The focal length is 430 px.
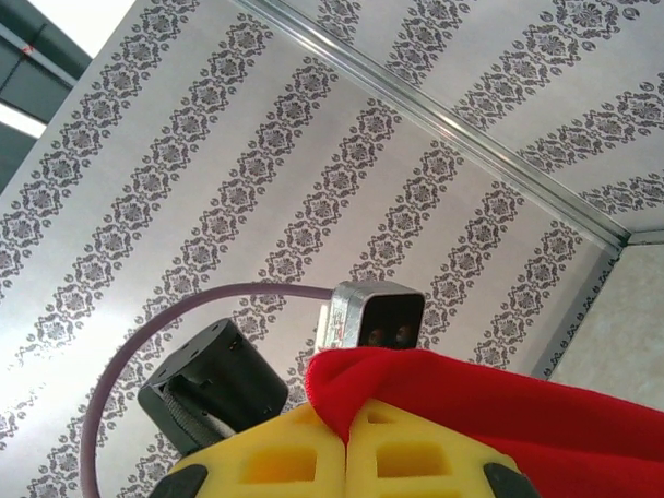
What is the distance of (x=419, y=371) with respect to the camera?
99mm

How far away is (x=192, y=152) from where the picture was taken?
74.4cm

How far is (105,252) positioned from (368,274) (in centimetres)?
45.2

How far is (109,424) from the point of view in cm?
73.1

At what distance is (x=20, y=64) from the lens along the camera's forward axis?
3.120 m

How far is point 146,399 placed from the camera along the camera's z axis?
9.77 inches

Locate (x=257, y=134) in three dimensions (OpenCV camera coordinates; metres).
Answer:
(-0.130, -0.199, 0.752)

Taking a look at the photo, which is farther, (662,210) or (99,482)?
(99,482)

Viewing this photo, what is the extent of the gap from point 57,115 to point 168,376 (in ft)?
2.236

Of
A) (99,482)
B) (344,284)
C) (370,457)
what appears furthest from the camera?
(99,482)

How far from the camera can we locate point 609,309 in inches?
26.13

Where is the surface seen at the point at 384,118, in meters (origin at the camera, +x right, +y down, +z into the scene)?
(0.095, -0.232, 0.767)

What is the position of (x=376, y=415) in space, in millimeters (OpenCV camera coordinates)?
(8, 32, 81)

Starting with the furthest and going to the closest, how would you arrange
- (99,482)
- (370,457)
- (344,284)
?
(99,482), (344,284), (370,457)

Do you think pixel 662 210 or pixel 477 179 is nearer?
pixel 662 210

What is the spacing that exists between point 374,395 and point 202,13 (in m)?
0.822

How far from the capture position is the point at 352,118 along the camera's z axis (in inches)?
30.05

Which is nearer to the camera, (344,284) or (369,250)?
(344,284)

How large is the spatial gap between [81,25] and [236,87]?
5.598 feet

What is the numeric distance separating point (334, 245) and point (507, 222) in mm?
319

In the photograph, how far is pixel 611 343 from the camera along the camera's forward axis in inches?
24.44

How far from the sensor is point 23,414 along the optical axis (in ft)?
2.366

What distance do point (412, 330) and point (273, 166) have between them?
58.5 centimetres
